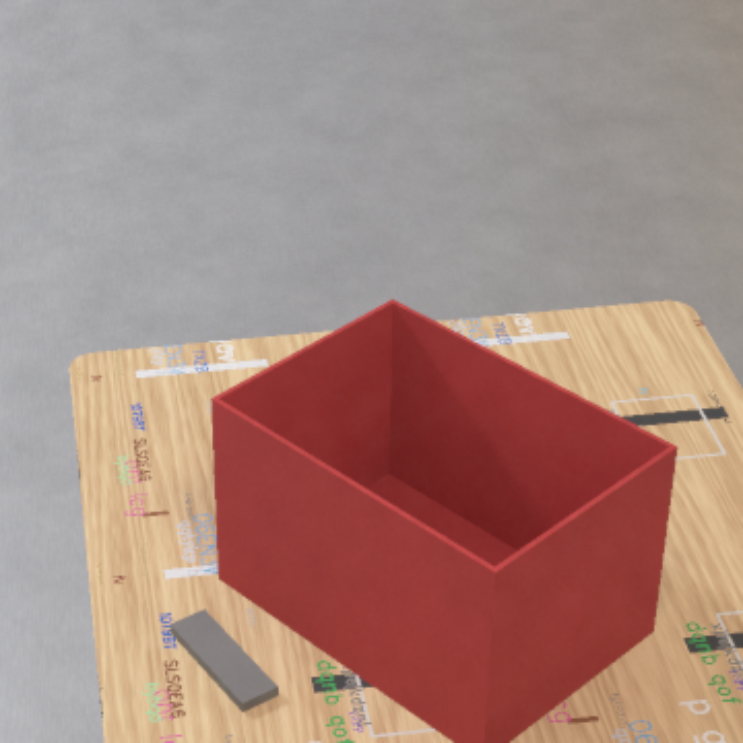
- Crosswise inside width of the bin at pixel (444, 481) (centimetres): 14
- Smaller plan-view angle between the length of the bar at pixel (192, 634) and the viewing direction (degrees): 36
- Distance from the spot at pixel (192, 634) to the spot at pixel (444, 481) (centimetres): 19
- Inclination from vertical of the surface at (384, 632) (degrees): 0
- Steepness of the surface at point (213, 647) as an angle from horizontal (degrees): 0
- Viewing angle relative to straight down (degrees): 56
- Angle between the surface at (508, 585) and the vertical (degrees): 0
